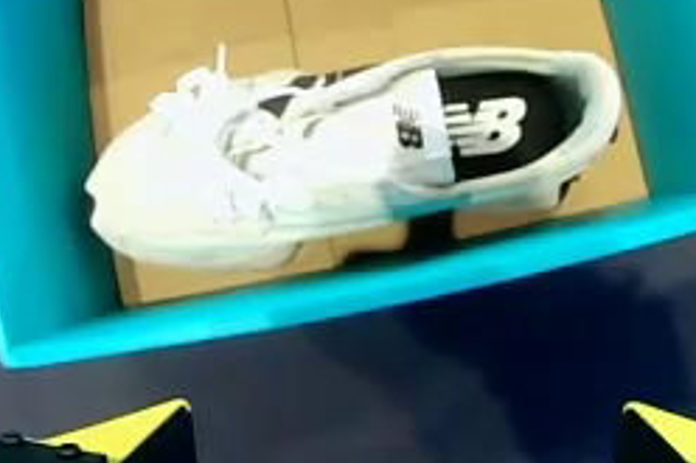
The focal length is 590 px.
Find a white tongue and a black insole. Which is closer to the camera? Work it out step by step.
White tongue: pixel (374, 138), depth ≈ 26.2 cm
Black insole: pixel (503, 113), depth ≈ 32.0 cm
Depths: 26.2 < 32.0
Answer: white tongue
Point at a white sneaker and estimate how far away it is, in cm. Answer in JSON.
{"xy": [242, 169], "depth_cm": 27.6}
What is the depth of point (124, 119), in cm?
35.3
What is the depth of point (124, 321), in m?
0.271
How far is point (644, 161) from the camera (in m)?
0.370
